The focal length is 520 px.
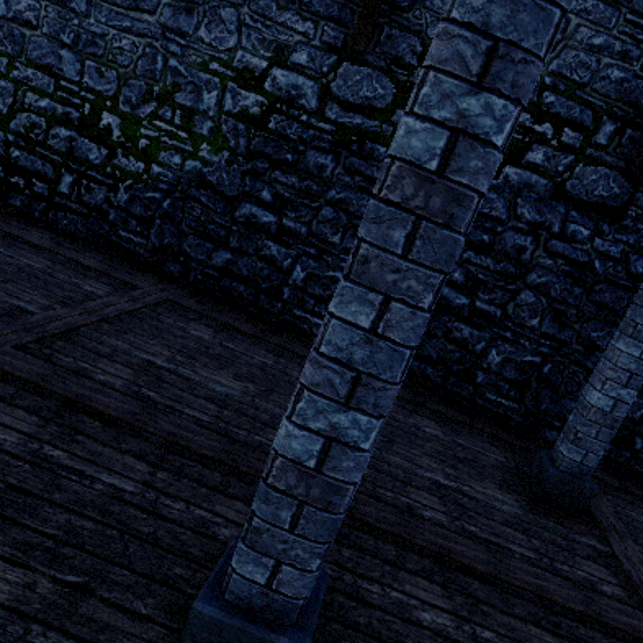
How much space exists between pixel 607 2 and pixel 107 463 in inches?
304

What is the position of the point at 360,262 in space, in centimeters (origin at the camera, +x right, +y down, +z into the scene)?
(15, -21, 193)

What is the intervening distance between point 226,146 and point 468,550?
6373 mm

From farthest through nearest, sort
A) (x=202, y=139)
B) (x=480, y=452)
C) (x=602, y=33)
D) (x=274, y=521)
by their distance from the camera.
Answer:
(x=202, y=139), (x=602, y=33), (x=480, y=452), (x=274, y=521)

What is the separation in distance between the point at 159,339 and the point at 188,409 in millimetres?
1470

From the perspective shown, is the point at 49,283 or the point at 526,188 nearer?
the point at 49,283

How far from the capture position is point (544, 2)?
5.39 ft

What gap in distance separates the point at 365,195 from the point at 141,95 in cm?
358

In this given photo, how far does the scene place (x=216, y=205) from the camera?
801 cm

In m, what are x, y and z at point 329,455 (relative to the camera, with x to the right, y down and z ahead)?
(0.04, 0.54, 2.07)

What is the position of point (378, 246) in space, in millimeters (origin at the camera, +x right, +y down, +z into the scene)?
(215, -269, 1892)

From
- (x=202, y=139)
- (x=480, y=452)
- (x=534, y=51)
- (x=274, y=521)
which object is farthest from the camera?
(x=202, y=139)

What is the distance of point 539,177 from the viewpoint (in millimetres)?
7070

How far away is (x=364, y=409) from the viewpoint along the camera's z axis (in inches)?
79.3

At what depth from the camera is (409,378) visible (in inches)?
292

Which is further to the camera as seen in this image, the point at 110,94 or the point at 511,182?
the point at 110,94

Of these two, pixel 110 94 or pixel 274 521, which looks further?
pixel 110 94

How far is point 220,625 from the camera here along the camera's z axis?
2.25 m

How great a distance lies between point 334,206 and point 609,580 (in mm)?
5585

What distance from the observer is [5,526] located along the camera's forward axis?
285 centimetres

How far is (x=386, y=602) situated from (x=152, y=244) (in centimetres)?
652

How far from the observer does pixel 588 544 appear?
186 inches

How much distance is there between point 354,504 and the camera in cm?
400
